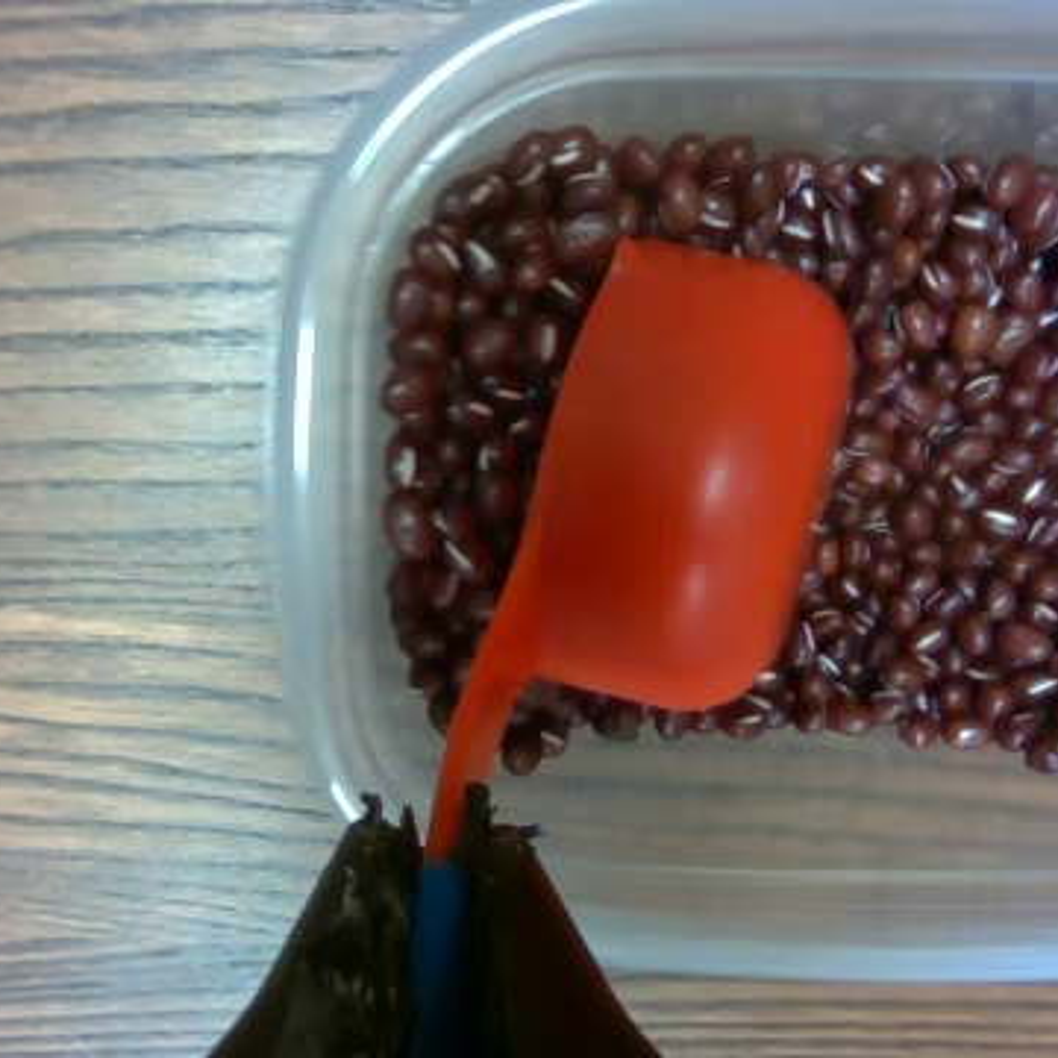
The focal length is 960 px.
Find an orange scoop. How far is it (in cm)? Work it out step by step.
Position in the image: (695, 430)
Edge pixels: (524, 537), (787, 623)
Span in pixels = √((787 - 524)² + (623 - 537)²) = 277 px
True span ≈ 3.7 cm
Distance from the camera = focal length × true span / span in pixels = 960 × 3.7 / 277 = 12.8 cm
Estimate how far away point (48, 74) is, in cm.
16.3
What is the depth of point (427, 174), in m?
0.17
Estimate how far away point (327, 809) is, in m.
0.19
